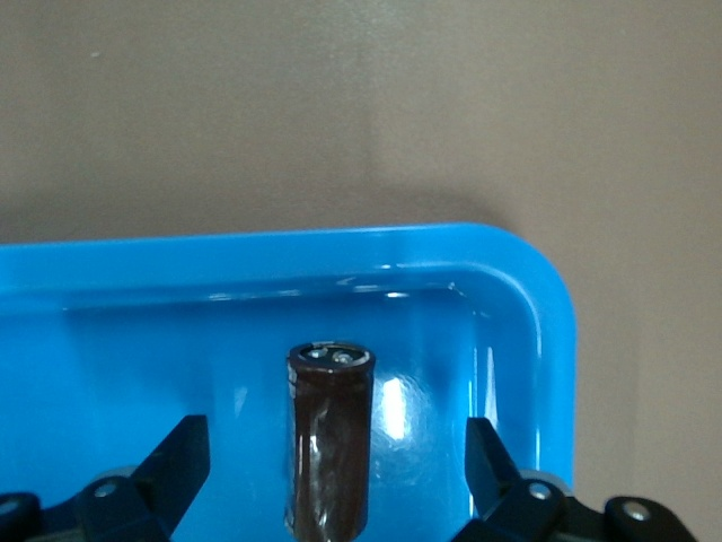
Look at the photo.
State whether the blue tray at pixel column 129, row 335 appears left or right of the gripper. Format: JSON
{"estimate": "left"}
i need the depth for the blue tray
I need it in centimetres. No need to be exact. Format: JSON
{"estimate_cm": 15}
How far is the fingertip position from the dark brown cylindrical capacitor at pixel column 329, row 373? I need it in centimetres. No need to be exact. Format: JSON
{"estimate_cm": 4}
